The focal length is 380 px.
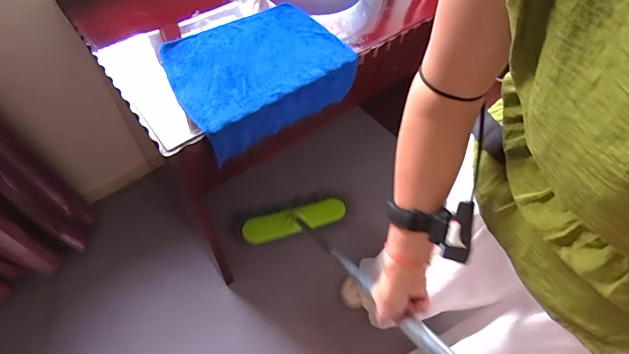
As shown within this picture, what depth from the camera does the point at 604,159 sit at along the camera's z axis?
0.721ft

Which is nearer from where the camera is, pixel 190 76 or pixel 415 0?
pixel 190 76

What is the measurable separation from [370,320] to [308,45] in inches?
32.88

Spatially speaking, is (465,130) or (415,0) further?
(415,0)

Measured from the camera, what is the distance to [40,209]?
1035 millimetres

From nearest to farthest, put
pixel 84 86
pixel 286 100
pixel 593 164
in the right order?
pixel 593 164 → pixel 286 100 → pixel 84 86

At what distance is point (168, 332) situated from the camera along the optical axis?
1.265 metres

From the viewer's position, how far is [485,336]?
1.985 ft

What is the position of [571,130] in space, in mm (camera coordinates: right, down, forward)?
(158, -29, 239)

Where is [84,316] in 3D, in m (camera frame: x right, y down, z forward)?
(-0.758, 0.455, 1.214)

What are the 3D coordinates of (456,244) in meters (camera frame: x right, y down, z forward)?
(0.157, 0.075, 0.432)

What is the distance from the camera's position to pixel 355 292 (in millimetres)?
1193

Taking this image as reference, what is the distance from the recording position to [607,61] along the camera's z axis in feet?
0.663

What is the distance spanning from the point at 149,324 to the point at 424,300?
1.070m

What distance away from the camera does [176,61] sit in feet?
2.415

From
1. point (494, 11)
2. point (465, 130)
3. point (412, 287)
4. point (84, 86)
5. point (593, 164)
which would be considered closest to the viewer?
point (593, 164)

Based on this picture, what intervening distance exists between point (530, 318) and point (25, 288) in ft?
4.456

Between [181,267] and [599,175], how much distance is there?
4.306 feet

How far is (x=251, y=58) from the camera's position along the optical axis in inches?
29.56

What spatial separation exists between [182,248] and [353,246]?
2.267 feet

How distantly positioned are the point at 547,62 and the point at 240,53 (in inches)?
24.68

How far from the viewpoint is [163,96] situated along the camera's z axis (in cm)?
129.8
